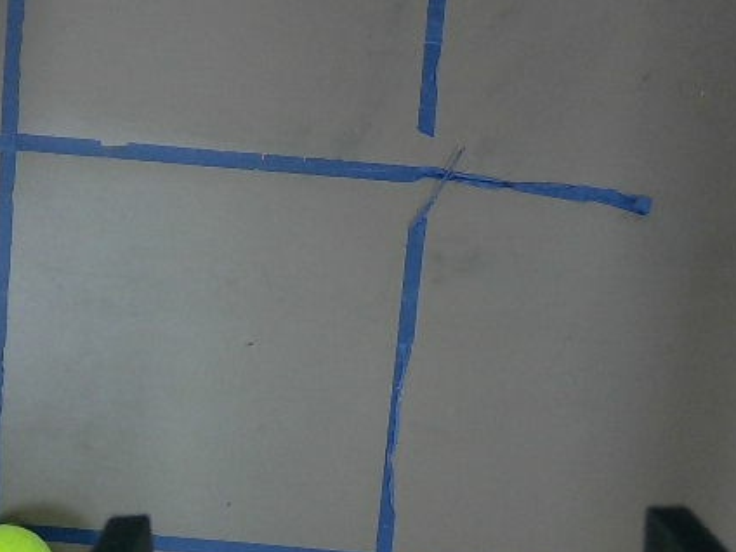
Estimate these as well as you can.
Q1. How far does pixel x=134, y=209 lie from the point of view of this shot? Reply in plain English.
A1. Pixel x=134, y=209 sits about 467 millimetres away.

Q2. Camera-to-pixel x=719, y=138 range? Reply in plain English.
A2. Estimated at 475 millimetres.

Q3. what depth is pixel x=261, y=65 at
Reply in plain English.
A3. 460 millimetres.

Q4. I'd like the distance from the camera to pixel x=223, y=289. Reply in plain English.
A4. Roughly 475 millimetres from the viewpoint.

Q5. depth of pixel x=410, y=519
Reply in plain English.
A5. The camera is 496 millimetres from pixel x=410, y=519.

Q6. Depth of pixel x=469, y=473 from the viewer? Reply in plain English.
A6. I'd say 494 millimetres.

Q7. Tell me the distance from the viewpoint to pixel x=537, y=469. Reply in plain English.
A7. It's 495 millimetres away.

